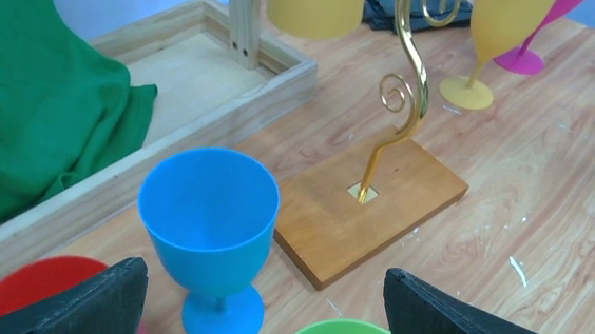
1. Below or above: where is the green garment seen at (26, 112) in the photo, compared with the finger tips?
above
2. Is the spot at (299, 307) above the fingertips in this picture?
no
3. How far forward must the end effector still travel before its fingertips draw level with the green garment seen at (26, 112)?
25.1 cm
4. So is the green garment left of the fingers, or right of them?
left
